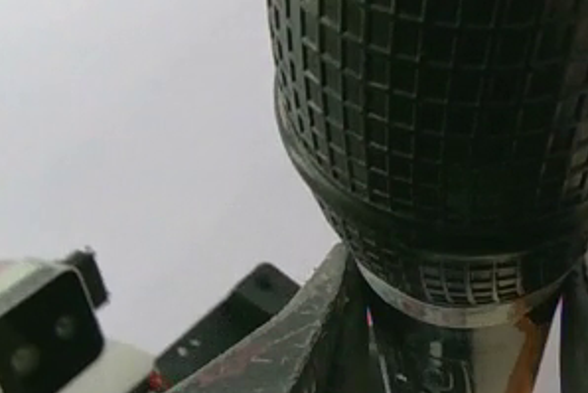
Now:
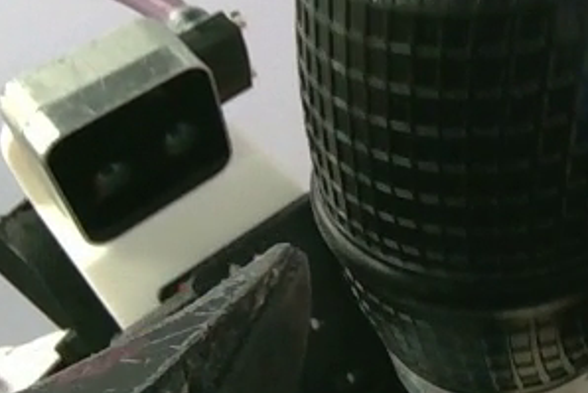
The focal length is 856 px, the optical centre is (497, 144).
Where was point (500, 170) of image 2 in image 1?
moved
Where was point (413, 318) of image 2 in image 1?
moved
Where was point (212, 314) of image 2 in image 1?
on the gripper
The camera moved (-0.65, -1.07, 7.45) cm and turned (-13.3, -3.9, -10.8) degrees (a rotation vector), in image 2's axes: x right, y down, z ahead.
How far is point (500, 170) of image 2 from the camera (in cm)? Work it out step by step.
In image 1: it moved, so can't triangulate
Depth by eye ≈ 8.5 cm
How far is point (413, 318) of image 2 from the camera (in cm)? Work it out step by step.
In image 1: it moved, so can't triangulate
Depth by eye ≈ 10.4 cm
